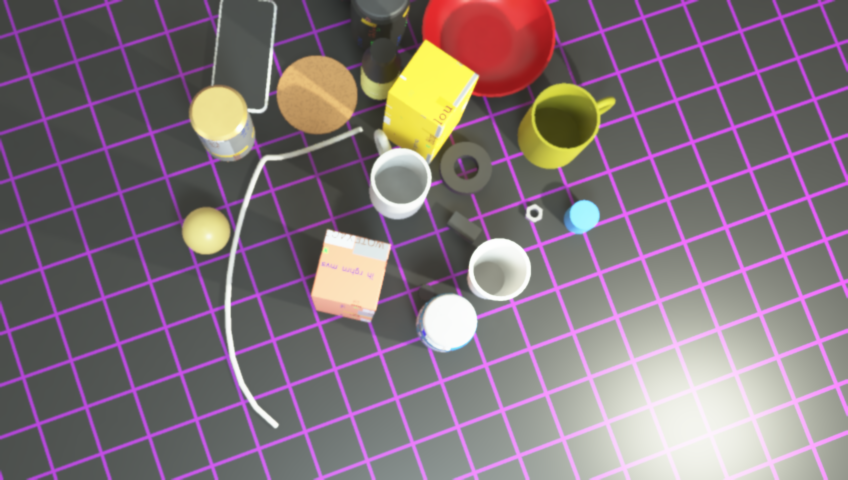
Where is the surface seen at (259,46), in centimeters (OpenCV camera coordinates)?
(-20.9, -24.5, 136.0)

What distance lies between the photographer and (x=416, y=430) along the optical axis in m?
1.319

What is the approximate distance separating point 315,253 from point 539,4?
1.400 feet

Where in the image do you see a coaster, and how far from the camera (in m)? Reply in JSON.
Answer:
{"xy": [317, 95], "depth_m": 1.362}

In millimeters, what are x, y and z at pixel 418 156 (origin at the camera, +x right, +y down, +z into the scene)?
(-7, -99, 1272)

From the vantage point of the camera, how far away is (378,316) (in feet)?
4.377

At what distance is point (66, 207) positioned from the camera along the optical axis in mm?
1323

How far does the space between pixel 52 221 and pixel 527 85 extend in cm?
61.2

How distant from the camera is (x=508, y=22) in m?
1.394

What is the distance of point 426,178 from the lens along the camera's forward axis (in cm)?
129.3

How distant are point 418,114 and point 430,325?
0.246 m

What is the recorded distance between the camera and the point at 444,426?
1.322m

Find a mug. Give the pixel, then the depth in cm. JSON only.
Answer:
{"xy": [398, 180], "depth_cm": 135.5}

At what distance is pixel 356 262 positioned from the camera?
3.678 ft

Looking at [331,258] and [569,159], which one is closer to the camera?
[331,258]

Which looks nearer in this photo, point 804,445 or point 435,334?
point 435,334

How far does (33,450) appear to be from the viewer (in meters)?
1.282

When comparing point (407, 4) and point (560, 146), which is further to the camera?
point (560, 146)

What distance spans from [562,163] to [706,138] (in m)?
0.202
